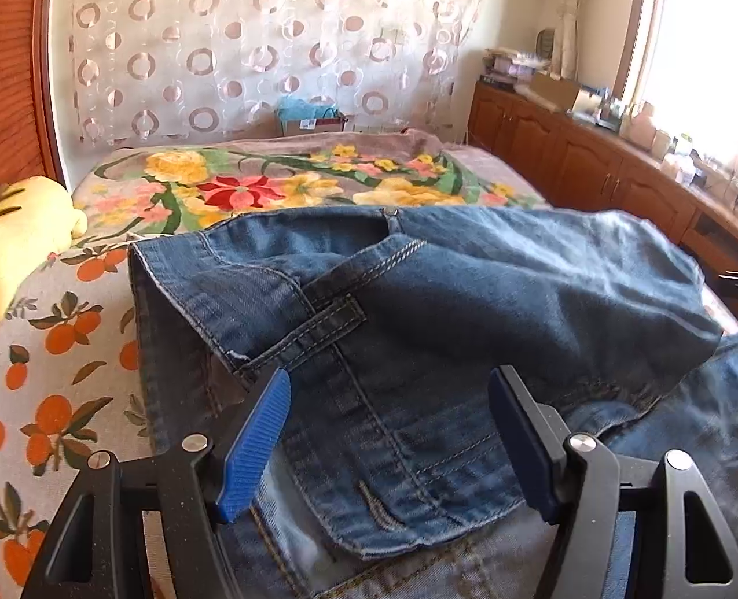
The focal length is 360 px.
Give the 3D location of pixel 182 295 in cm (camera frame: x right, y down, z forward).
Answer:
(-7.8, -0.1, 13.5)

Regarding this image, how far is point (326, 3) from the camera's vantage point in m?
1.275

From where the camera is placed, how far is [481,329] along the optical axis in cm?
14.7

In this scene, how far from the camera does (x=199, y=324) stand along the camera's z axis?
0.405ft

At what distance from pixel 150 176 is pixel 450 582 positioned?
3.350 feet

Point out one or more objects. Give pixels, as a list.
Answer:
- orange-print cover [49, 359]

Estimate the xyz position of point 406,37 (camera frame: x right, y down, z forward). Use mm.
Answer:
(173, -1353, 1487)

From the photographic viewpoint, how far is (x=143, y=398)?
0.140m

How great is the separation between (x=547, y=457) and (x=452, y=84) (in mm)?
2113

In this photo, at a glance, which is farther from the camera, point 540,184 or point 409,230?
point 540,184

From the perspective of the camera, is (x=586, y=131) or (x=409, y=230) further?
(x=586, y=131)

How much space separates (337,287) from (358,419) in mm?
54

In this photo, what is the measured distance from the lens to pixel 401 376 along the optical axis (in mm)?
149

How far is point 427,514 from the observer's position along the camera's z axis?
11.7 centimetres

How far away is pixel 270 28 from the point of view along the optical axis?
4.229ft

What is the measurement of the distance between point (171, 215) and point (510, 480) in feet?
2.519

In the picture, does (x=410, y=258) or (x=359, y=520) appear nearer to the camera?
(x=359, y=520)

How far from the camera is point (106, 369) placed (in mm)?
150
